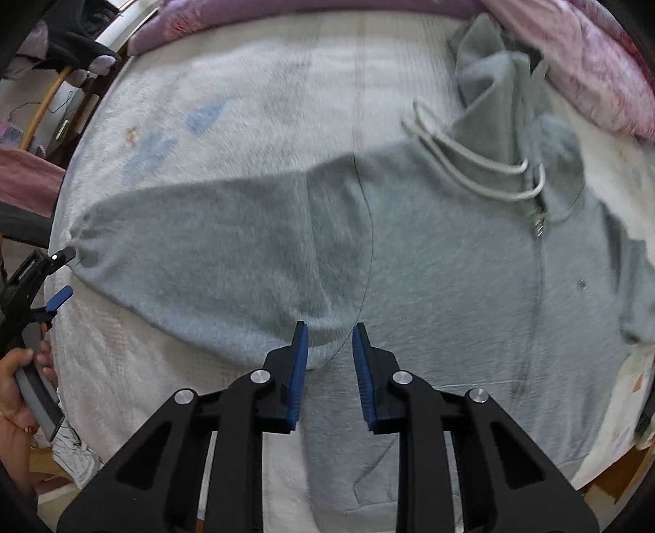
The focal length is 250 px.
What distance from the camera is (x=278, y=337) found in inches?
7.29

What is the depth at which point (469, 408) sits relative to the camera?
0.06 m

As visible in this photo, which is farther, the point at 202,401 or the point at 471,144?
the point at 471,144

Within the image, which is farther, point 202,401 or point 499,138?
point 499,138

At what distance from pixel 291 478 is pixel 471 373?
0.18 metres

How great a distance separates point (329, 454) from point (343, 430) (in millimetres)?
29

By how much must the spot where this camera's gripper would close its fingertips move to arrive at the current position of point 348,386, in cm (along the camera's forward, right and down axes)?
(4.6, 1.4, 5.3)

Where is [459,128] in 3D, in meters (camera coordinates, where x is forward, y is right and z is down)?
(0.176, 0.116, -0.123)

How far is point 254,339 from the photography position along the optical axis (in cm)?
18.5

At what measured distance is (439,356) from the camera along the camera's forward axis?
0.17 metres

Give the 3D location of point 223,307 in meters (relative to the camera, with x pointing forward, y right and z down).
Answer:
(0.192, -0.086, 0.033)

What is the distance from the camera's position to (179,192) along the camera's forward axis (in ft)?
0.67

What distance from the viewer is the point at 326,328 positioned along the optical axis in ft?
0.59

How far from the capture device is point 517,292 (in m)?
0.16

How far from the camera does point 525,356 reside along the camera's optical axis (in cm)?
15.4

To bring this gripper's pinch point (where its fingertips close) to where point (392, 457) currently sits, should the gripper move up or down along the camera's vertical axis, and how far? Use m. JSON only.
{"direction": "down", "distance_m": 0.118}

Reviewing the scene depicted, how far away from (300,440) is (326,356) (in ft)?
0.27

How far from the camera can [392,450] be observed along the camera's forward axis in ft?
0.52

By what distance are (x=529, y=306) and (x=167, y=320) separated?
1.050ft

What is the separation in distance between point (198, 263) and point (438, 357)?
0.21m

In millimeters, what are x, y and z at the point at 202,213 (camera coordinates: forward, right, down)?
(196, -109, -47)

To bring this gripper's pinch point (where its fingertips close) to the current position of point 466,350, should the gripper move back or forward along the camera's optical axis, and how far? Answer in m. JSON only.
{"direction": "forward", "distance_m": 0.036}

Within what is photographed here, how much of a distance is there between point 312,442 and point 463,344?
144 millimetres

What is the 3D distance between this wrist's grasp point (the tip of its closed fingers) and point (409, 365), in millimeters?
82
